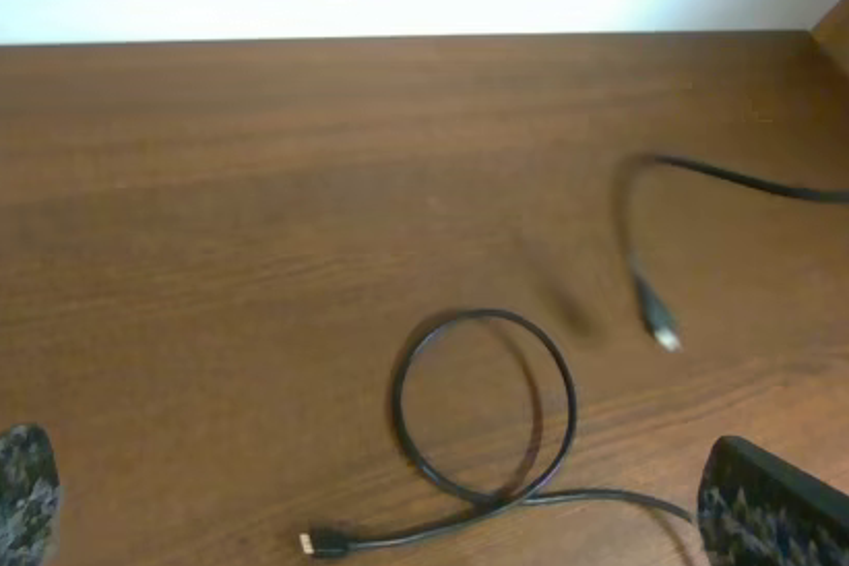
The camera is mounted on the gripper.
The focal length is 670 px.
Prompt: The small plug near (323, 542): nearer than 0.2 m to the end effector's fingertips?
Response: Nope.

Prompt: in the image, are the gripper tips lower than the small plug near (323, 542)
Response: Nope.

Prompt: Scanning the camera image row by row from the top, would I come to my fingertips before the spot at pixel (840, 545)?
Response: Yep.

